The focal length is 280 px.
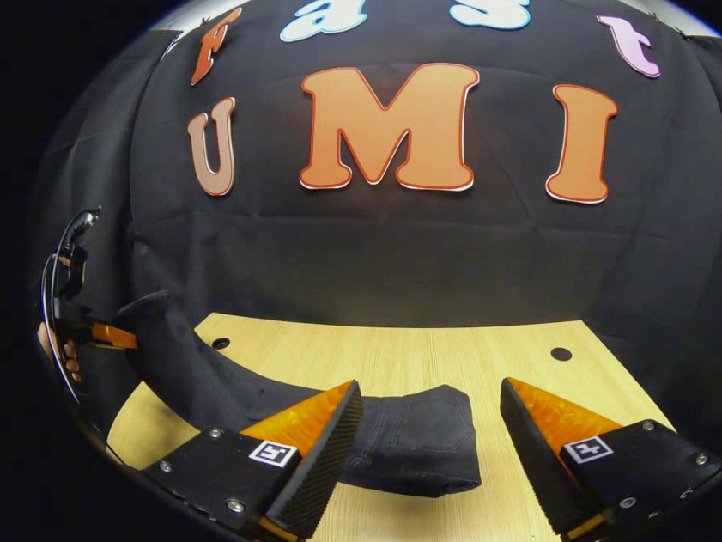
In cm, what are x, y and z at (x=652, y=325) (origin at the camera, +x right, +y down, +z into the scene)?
(87.0, 20.9, 46.2)

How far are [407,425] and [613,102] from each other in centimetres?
79.3

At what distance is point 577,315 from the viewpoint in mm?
551

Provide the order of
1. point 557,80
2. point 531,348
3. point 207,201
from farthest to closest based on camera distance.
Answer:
1. point 207,201
2. point 531,348
3. point 557,80

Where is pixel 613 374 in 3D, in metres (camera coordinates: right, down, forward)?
(0.523, 0.268, 0.362)

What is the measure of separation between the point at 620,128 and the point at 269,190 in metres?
0.790

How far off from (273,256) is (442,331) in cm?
46.9

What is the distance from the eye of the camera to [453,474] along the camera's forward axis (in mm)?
248

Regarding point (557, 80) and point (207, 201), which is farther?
point (207, 201)

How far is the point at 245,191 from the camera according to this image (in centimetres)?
60.1

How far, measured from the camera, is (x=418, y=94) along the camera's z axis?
39.6 centimetres

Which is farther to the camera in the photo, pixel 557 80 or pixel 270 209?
pixel 270 209

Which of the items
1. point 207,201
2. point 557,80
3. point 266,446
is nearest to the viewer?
point 266,446

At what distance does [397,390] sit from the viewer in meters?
0.473

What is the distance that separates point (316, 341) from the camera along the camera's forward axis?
0.648 m

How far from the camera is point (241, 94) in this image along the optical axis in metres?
0.473

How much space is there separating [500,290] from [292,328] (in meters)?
0.539

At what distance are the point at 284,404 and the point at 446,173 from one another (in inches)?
21.78

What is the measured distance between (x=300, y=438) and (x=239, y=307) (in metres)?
0.787

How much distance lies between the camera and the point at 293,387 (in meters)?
0.471

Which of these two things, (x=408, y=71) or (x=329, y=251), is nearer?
(x=408, y=71)

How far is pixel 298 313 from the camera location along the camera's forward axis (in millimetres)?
733

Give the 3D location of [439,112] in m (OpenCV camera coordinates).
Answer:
(0.123, -0.326, 0.406)
